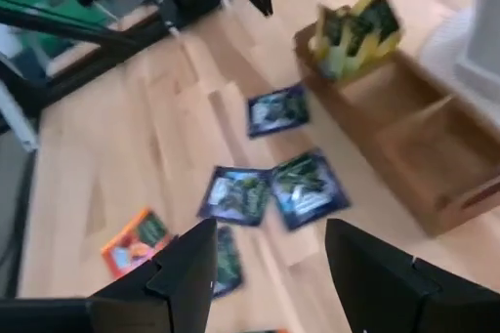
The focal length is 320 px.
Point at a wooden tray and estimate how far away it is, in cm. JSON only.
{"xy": [452, 167], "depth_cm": 26.8}
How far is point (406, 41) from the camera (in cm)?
36.8
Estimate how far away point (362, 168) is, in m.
0.307
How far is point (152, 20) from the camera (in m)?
0.602
